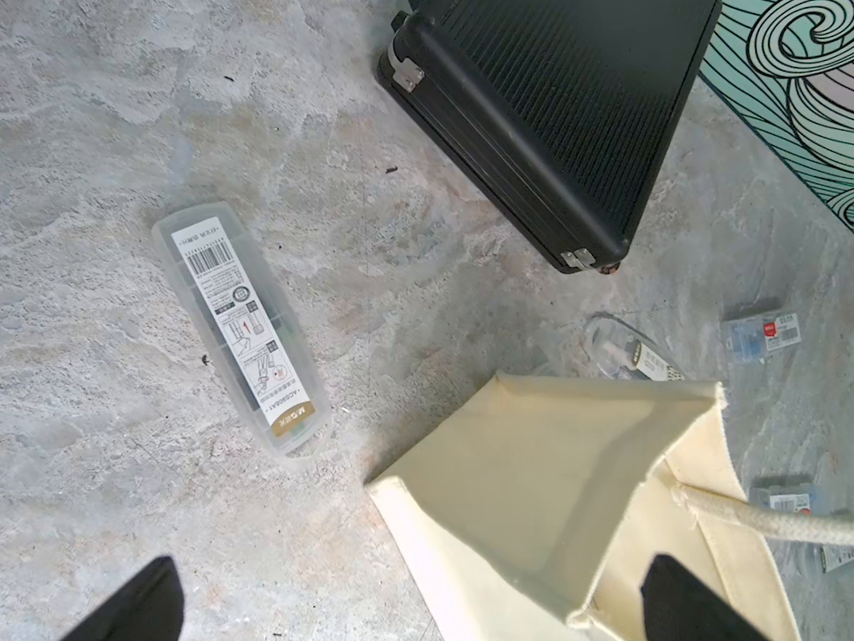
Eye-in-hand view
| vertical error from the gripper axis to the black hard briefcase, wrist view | 80 millimeters up |
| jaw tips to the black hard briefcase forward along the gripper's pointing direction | 298 millimeters |
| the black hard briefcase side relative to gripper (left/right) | right |
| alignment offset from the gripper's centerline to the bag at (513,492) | 48 millimeters right; 90 millimeters down |
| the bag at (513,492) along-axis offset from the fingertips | 101 millimeters |
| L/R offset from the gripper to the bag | 48 millimeters right |
